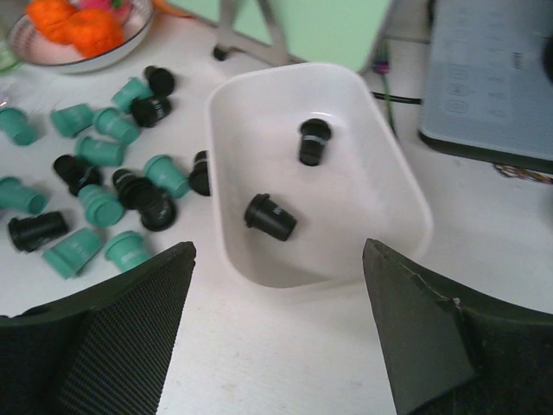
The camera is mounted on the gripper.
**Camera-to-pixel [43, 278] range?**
12.5 inches

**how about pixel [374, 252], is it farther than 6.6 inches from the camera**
No

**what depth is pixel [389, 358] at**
4.5 inches

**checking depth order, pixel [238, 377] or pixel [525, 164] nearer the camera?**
Pixel [238, 377]

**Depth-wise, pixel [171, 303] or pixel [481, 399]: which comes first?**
Pixel [481, 399]

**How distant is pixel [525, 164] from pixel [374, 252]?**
10.6 inches

